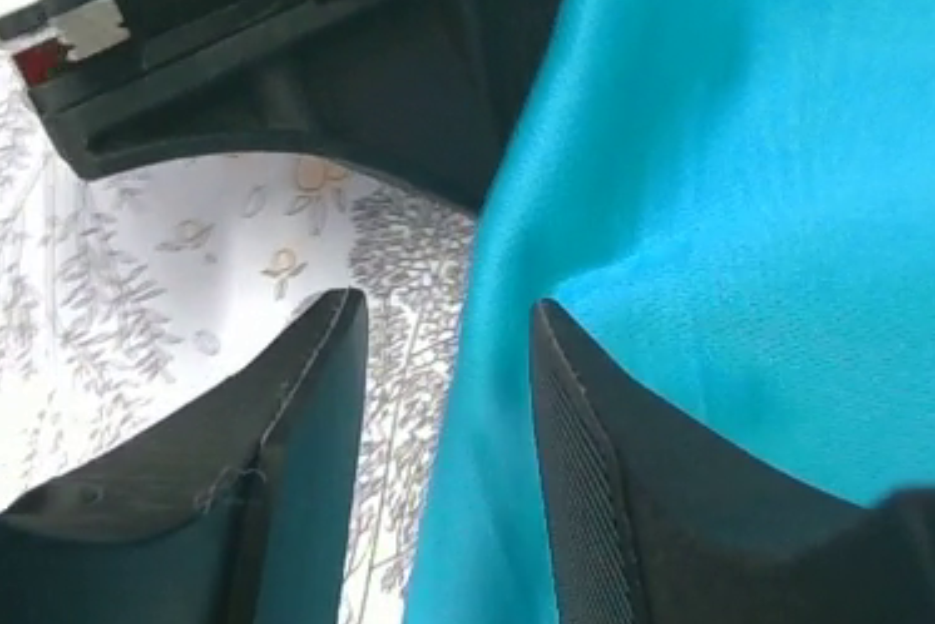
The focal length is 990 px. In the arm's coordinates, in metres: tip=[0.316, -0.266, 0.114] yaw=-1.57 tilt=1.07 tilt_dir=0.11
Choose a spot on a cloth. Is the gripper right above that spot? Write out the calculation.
Cloth: pixel (36, 312)
Spot straight below the gripper: (485, 328)
Gap right in the image ≈ -0.135 m
Gap up in the image ≈ 0.008 m
Image right, in the arm's axes = (cos(yaw), sin(yaw)) = (cos(-1.57), sin(-1.57)) = (0.001, -1.000)
Image up, in the arm's axes = (-sin(yaw), cos(yaw)) = (1.000, 0.001)
Move = gap right × image right + gap up × image up = -0.135 × (0.001, -1.000) + 0.008 × (1.000, 0.001) = (0.008, 0.135) m
Goal = tip + move = (0.316, -0.266) + (0.008, 0.135) = (0.324, -0.131) m
Length of the move = √(0.008² + 0.135²) = 0.135 m
Lined up (within 0.02 m)? 0.135 ≥ 0.02, so no
